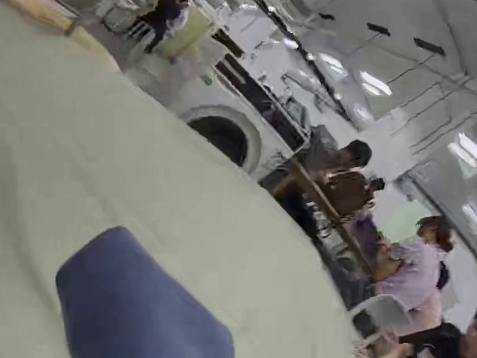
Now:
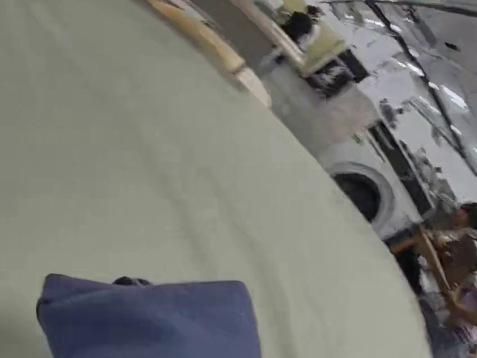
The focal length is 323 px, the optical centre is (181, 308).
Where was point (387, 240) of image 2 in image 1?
[264, 183]
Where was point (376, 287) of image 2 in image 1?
[238, 207]
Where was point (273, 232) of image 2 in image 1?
[36, 121]
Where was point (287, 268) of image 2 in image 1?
[53, 152]
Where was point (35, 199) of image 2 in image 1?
out of view
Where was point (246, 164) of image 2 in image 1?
[17, 72]
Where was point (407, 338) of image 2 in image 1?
[295, 264]
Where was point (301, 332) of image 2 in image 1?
[65, 214]
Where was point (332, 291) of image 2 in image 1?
[145, 189]
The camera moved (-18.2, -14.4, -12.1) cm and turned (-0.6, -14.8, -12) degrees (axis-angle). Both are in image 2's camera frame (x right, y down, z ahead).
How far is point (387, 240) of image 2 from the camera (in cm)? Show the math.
Match in image 1: (264, 183)
Lens distortion: too large to triangulate
Depth by eye: about 148.8 cm
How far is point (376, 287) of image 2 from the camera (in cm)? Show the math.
Match in image 1: (238, 207)
Lens distortion: too large to triangulate
Depth by eye: about 82.5 cm
